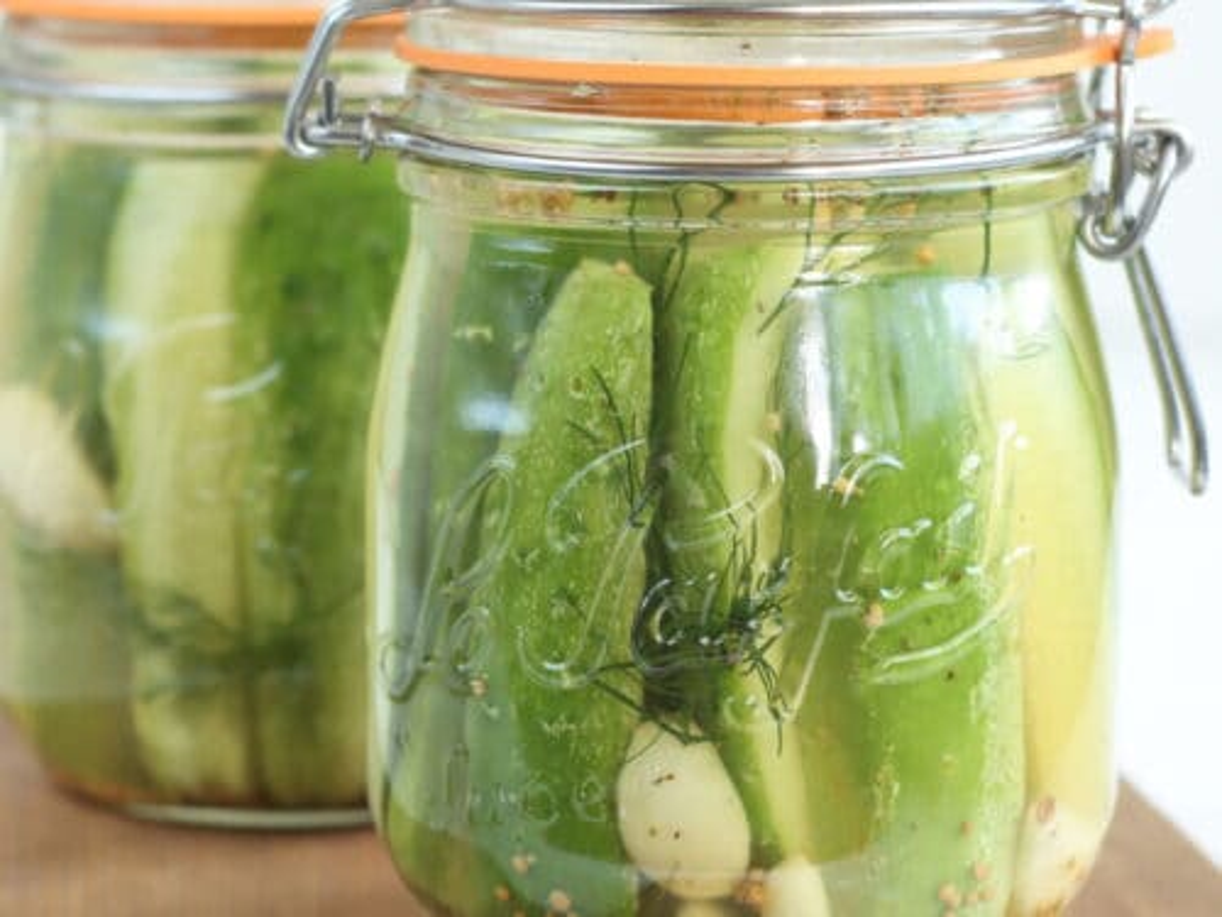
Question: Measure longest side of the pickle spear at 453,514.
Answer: 3.5 inches

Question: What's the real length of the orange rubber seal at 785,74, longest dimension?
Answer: 3.9 inches

